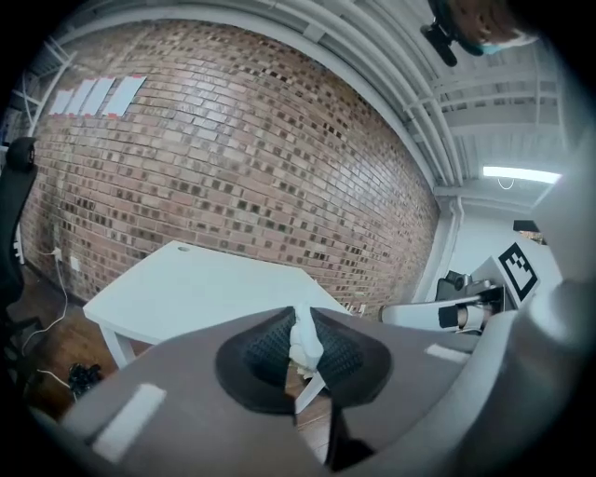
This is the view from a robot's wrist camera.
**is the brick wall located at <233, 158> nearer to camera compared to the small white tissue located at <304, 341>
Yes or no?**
No.

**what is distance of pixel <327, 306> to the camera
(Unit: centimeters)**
53.7 centimeters.

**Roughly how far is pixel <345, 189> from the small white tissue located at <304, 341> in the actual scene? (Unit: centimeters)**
105.9 centimeters.

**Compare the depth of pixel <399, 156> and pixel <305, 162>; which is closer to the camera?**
Pixel <305, 162>.

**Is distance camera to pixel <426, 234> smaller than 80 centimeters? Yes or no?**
No.

